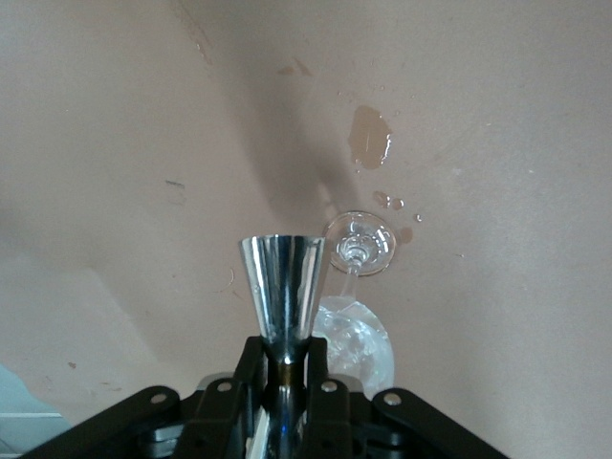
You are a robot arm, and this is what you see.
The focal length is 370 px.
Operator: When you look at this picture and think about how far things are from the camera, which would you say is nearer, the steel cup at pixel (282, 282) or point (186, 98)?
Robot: the steel cup at pixel (282, 282)
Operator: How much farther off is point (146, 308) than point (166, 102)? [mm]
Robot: roughly 147 mm
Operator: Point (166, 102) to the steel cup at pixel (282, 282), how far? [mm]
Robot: roughly 244 mm
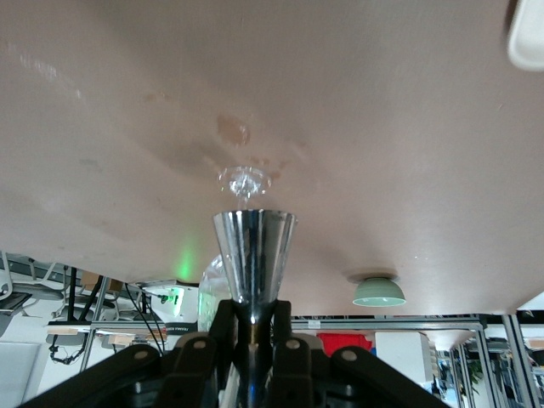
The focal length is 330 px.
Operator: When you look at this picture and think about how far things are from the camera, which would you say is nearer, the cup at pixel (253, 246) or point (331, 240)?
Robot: the cup at pixel (253, 246)
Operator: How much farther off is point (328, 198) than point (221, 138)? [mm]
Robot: roughly 115 mm
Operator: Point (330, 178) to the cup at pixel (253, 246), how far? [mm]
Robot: roughly 278 mm
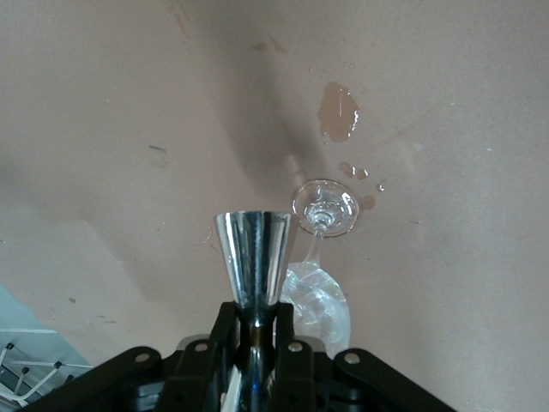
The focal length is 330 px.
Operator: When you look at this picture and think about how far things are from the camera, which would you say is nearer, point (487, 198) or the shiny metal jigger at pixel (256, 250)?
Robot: the shiny metal jigger at pixel (256, 250)
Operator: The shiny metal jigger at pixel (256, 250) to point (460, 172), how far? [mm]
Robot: roughly 219 mm
